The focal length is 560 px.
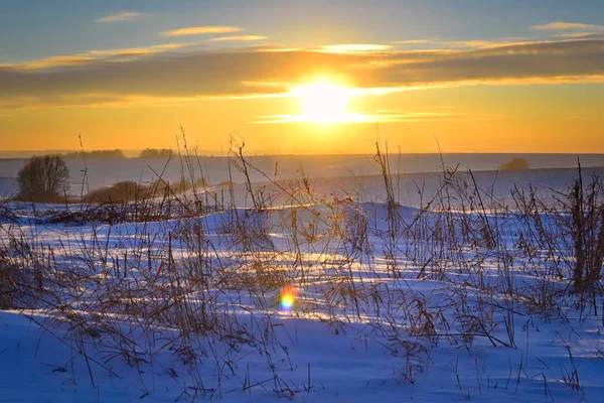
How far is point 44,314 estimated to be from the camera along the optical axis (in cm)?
340

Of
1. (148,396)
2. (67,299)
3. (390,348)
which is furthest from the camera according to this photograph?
(67,299)

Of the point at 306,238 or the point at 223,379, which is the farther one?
the point at 306,238

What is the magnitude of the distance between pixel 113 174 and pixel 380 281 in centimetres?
5285

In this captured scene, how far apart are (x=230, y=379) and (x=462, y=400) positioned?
1120mm

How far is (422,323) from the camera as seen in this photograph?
11.6 ft

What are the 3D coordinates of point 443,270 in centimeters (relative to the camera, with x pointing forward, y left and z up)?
(516, -131, -64)

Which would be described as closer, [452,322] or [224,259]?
[452,322]

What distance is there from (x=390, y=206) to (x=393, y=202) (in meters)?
0.29

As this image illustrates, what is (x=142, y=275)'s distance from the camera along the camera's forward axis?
14.6ft

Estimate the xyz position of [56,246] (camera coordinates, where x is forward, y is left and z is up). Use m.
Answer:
(6.67, 2.93, -0.54)

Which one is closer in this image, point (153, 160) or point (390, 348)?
point (390, 348)

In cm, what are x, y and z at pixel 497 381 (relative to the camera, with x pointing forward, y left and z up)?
(274, -96, -88)

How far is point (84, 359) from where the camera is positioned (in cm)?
296

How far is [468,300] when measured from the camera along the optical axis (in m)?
4.08

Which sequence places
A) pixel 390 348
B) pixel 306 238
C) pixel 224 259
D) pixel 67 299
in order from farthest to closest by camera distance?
pixel 306 238
pixel 224 259
pixel 67 299
pixel 390 348

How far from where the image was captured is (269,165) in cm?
6247

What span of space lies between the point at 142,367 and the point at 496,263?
161 inches

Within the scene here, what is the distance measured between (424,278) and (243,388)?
2447 millimetres

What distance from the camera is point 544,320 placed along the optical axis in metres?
3.75

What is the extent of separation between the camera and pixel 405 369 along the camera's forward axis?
2.86 meters

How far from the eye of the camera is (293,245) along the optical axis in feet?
23.0

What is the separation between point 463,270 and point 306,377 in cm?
284
